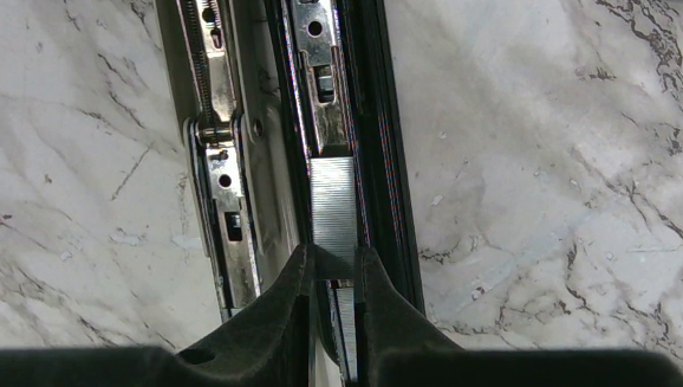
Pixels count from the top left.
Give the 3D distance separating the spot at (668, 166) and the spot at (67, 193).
About 0.222 meters
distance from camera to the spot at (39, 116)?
About 0.198 meters
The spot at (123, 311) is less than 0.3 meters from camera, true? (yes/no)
Yes
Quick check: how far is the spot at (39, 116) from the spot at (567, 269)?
About 0.206 meters
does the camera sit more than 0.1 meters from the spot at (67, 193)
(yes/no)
Yes
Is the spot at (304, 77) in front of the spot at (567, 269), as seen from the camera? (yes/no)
Yes
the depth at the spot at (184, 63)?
About 0.157 meters
